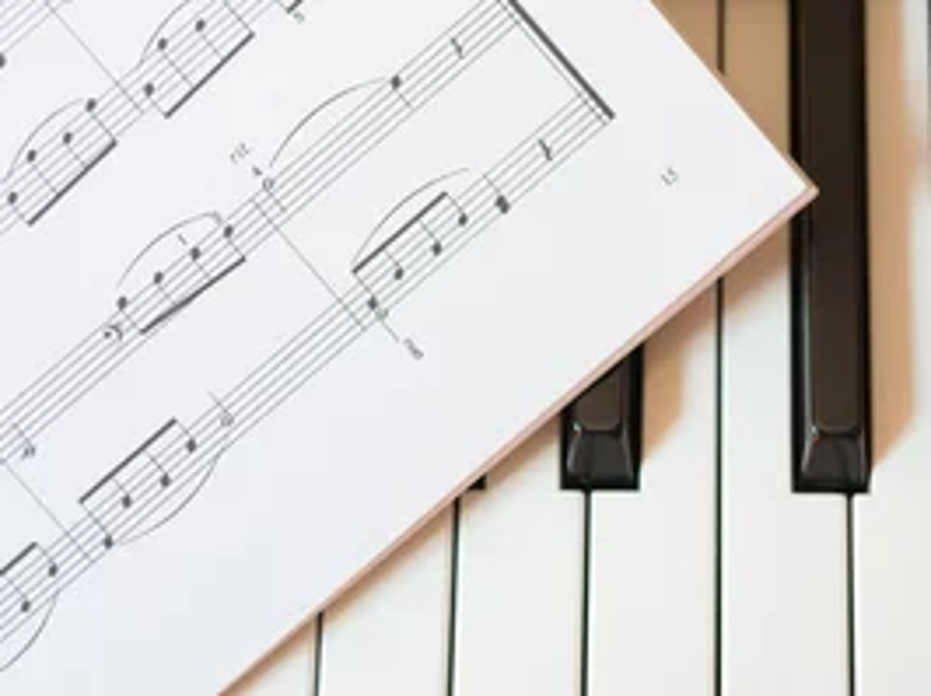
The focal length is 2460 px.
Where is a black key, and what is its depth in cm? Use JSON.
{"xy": [607, 431], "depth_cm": 41.6}
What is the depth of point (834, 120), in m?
0.427
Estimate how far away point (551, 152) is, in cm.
41.7
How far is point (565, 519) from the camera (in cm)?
41.9
